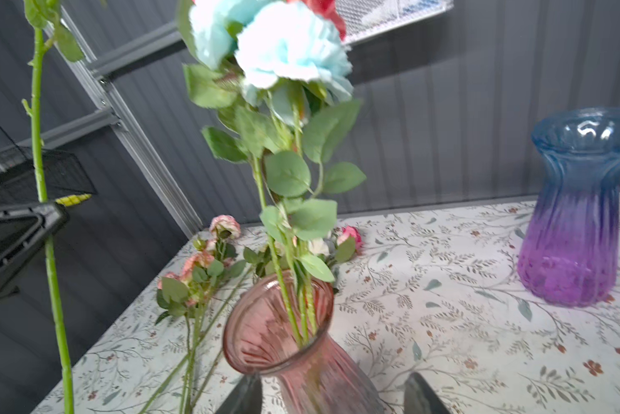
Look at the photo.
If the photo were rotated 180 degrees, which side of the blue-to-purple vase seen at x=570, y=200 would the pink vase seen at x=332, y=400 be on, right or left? right
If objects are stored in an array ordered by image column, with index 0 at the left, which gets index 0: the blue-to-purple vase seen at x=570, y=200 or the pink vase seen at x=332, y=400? the pink vase
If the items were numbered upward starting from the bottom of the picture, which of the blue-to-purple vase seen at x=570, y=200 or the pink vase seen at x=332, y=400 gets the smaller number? the pink vase
